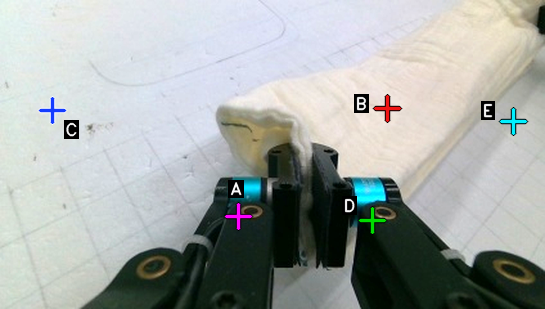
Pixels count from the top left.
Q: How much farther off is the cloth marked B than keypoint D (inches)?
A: 3 inches
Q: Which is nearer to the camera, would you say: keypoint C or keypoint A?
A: keypoint A
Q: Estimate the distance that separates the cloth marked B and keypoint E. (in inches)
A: 5 inches
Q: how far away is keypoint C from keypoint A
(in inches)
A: 6 inches
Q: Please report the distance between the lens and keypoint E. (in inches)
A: 8 inches
